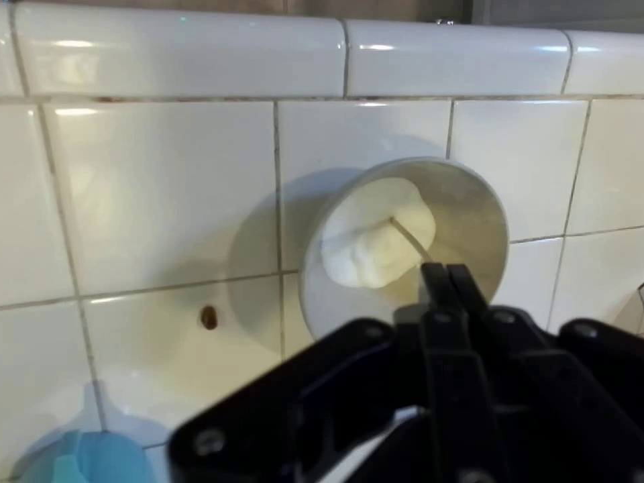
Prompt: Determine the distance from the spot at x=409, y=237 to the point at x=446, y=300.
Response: ~18.8 centimetres

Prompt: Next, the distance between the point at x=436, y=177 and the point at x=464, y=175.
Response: ~1.9 centimetres

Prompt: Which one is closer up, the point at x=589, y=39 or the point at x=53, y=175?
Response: the point at x=53, y=175

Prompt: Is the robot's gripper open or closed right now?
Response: The gripper's fingers look closed, or very nearly so.

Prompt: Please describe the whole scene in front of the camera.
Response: A black gripper reaches toward a pale round bowl or cup holding something white, with a thin stick-like item in it. The bowl is on a surface of glossy white tiles with a rounded tile border. A small brown spot or object is on the tiles to the left, and part of a light blue item shows in the lower left corner.

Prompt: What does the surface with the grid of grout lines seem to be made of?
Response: Glazed white ceramic tiles

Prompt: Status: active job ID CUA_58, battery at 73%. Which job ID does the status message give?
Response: CUA_58

